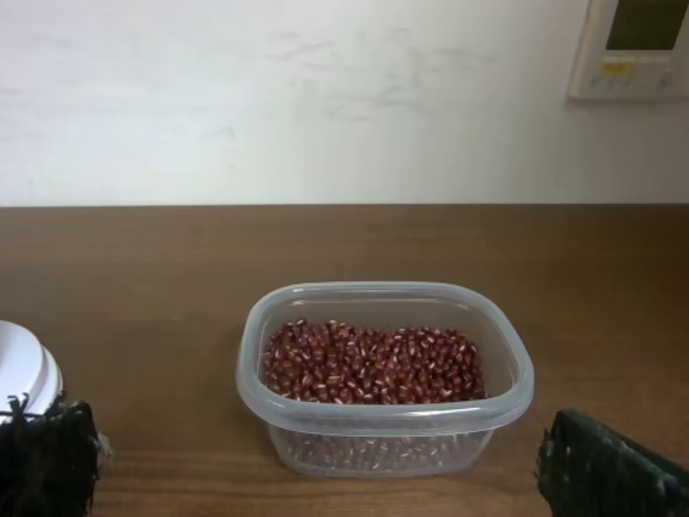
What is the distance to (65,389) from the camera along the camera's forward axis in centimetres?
32.5

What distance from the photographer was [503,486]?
27.4cm

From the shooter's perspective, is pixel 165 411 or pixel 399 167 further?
pixel 399 167

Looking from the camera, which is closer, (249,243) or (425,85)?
(249,243)

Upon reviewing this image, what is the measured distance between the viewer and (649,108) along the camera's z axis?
60.0 centimetres

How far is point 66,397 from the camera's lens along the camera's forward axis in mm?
319

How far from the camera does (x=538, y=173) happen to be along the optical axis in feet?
2.079

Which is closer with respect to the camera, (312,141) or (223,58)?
(223,58)

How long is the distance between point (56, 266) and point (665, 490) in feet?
1.748

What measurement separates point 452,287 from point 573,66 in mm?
407

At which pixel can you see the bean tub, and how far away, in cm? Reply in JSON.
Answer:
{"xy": [382, 375], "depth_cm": 28.1}

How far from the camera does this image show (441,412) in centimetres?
22.4

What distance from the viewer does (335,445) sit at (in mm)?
247

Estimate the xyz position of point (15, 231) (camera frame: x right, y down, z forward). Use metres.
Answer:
(-0.393, -0.032, 0.536)

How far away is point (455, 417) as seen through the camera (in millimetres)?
225

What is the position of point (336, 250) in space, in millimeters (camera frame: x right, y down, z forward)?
(-9, -9, 523)

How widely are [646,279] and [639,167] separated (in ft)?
0.746

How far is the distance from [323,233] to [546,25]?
0.352 meters
